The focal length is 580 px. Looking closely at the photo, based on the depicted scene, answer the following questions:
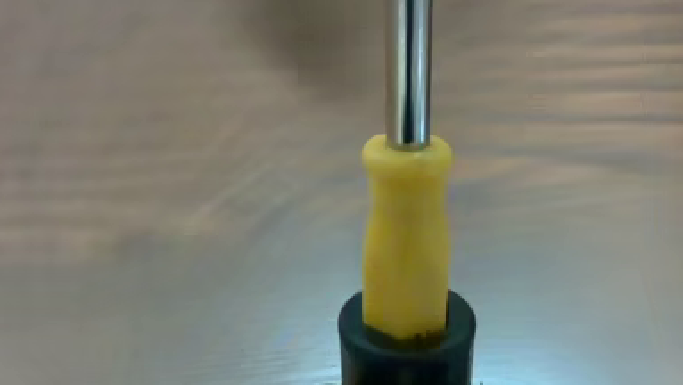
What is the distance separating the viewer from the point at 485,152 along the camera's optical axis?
0.26 metres

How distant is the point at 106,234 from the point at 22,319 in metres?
0.06

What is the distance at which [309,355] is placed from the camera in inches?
10.77

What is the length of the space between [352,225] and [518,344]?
97 millimetres

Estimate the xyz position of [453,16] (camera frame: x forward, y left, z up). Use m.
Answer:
(0.262, -0.052, 0.080)

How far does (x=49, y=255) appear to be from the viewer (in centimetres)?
28.2

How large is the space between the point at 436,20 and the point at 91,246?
188mm

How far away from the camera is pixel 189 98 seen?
10.81 inches

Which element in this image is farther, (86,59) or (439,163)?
(86,59)

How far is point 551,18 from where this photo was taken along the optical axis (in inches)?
10.19

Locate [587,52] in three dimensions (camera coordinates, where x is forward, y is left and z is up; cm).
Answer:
(25.8, -11.4, 6.5)

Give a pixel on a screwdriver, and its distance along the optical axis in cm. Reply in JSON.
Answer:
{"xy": [407, 241], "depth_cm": 7.8}

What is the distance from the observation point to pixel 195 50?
274mm

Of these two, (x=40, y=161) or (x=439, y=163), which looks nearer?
(x=439, y=163)

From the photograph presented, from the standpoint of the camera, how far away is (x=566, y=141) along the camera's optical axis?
26.0 cm

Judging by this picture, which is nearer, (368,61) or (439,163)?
(439,163)

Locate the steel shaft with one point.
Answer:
[412, 0]

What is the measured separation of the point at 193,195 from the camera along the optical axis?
27.6 centimetres

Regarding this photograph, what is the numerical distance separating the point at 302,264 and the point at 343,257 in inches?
0.76
